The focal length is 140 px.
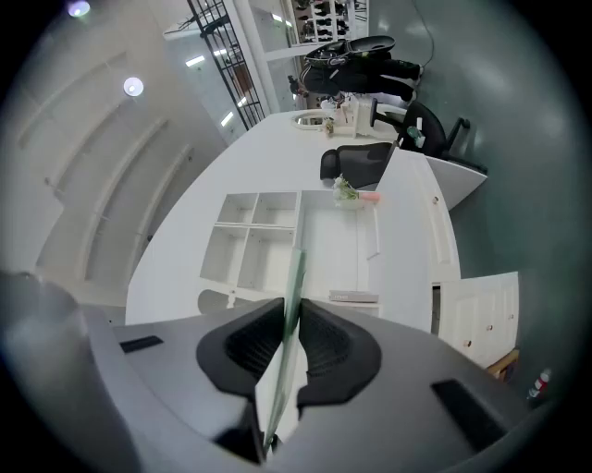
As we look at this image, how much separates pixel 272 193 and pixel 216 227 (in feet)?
1.661

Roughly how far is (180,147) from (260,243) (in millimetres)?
5061

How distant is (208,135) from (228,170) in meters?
3.870

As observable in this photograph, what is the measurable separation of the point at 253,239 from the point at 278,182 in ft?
2.201

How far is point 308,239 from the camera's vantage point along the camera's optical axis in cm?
108.2

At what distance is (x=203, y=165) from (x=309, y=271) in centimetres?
550.4

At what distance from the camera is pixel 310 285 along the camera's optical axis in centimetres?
94.8

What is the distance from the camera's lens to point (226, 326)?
0.063m

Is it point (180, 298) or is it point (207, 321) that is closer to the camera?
point (207, 321)

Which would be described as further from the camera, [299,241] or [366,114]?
[366,114]

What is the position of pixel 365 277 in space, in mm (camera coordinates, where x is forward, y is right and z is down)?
(896, 496, 304)

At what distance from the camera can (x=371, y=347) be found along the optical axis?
4.8 cm

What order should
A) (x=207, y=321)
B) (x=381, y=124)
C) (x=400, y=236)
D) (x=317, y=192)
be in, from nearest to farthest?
(x=207, y=321) < (x=400, y=236) < (x=317, y=192) < (x=381, y=124)

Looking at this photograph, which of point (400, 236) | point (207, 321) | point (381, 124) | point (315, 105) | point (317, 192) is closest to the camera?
point (207, 321)

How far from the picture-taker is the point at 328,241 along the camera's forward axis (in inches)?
41.20

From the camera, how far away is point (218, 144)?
4.040m

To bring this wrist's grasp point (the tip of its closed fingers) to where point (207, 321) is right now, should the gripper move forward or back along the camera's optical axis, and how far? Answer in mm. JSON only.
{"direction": "back", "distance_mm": 42}

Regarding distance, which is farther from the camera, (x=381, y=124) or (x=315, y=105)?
(x=315, y=105)

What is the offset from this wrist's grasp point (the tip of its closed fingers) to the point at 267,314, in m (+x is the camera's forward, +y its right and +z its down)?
(-0.021, -0.012, 0.001)

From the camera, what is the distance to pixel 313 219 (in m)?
1.142

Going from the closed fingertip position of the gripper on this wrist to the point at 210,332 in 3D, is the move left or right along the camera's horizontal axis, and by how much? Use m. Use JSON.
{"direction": "left", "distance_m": 0.036}

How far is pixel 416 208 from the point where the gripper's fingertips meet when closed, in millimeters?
620

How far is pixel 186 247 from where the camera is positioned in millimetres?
1224

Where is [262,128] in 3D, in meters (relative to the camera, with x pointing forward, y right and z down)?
(1.955, -0.547, -1.757)

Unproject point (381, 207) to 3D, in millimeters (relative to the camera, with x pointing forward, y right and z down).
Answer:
(785, 541, -171)

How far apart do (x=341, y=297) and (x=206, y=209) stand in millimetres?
1542

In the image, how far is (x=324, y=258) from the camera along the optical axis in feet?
3.298
